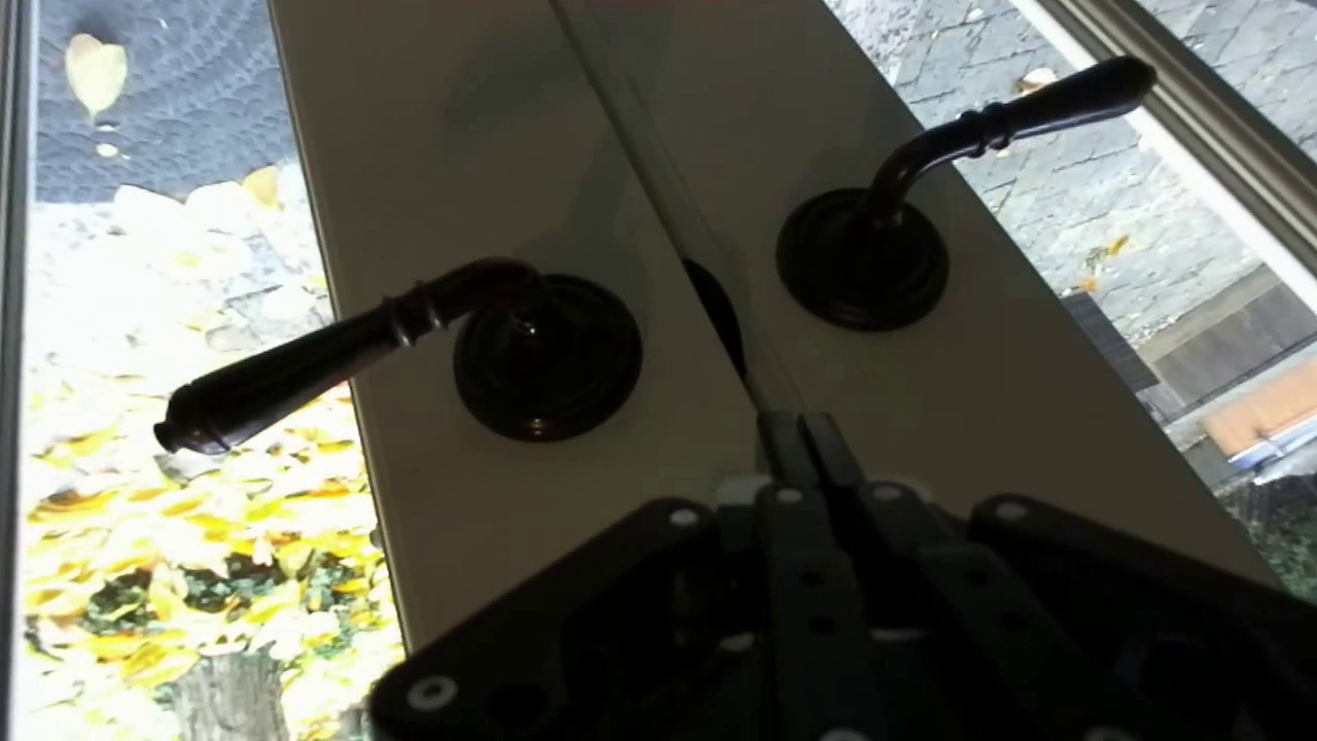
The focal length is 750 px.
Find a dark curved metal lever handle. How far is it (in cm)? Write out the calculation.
Pixel: (1099, 94)
Edge pixels: (868, 194), (1148, 65)
Apparent size = sqrt((1148 - 868)^2 + (194 - 65)^2) = 308 px
Actual size ≈ 10.6 cm
Depth = focal length * actual size / apparent size = 750 * 10.6 / 308 = 25.8 cm
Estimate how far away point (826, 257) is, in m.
0.29
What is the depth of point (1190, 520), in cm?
25.3
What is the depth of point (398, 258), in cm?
31.3
